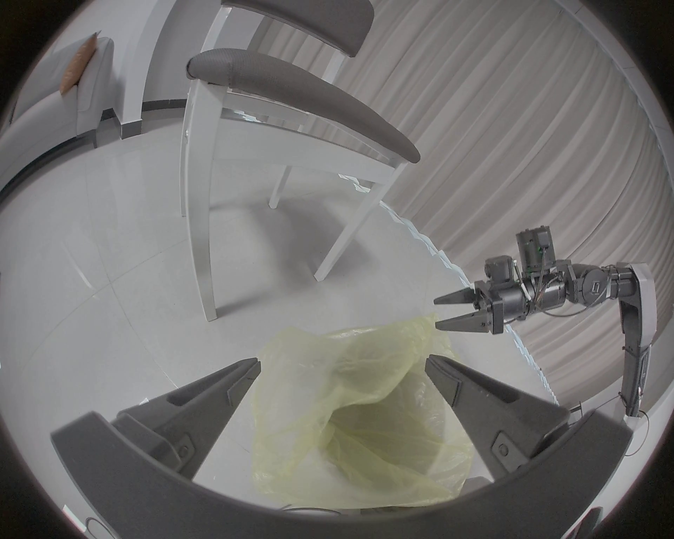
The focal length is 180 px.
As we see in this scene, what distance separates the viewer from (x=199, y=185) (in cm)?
14.3

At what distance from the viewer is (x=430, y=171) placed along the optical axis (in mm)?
1073

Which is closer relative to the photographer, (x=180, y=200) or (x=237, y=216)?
(x=180, y=200)

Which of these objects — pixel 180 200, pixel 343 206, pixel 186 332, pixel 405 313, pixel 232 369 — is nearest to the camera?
pixel 232 369

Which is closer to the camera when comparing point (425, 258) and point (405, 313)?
point (405, 313)

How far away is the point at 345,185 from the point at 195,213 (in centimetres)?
123.0

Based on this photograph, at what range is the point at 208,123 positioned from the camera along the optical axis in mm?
103

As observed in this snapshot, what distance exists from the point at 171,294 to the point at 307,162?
41.8 centimetres

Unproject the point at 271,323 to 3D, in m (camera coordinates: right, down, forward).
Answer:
(-0.165, 0.131, 0.419)

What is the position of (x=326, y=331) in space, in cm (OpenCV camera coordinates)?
(-3.3, 16.8, 48.3)

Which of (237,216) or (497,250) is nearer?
(237,216)

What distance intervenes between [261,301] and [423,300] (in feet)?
2.321

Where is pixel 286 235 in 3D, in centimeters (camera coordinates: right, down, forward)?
(-18.8, -12.5, 63.2)

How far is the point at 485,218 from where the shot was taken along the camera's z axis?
1031mm

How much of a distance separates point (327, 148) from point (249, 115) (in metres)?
1.961

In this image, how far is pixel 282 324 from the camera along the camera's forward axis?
0.432 meters

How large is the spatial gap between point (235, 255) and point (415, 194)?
1217 millimetres

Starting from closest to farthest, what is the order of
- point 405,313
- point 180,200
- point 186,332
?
point 186,332 → point 180,200 → point 405,313

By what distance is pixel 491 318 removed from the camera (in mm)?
195

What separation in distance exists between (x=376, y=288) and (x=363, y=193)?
0.909 m

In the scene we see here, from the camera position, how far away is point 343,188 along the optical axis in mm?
1193

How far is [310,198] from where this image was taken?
2.888 feet

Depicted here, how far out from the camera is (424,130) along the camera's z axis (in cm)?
96.0
